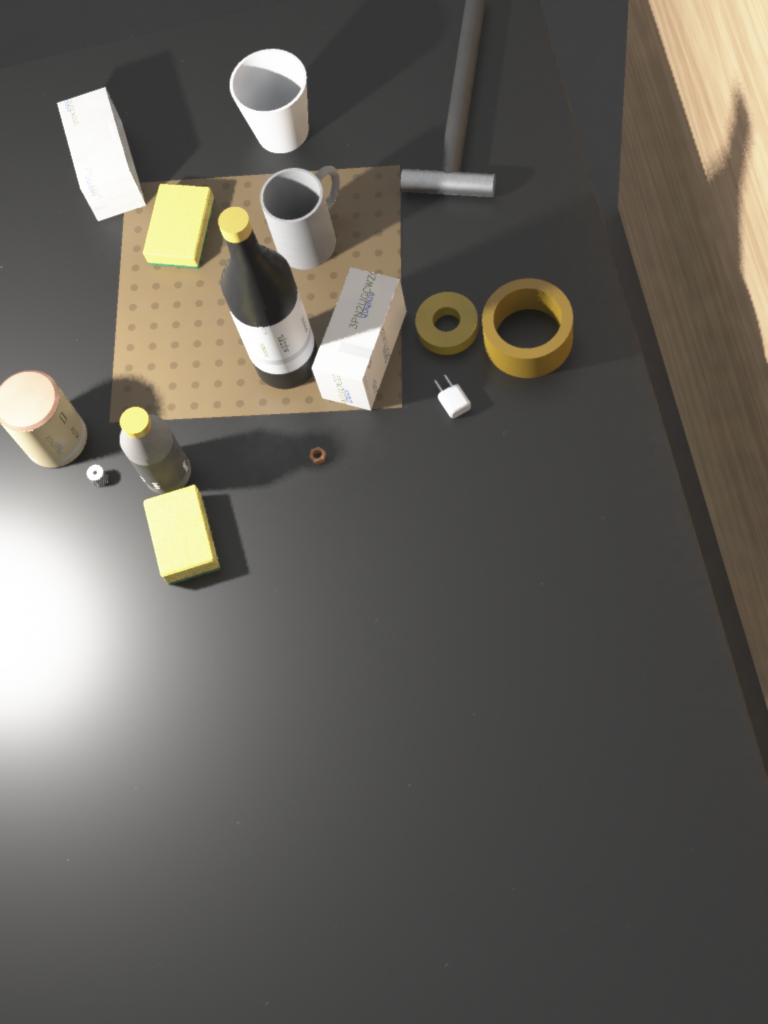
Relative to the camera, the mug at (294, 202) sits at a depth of 1.78 m.
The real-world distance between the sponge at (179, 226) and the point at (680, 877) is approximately 0.94 m.
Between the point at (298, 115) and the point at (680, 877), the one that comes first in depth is the point at (680, 877).
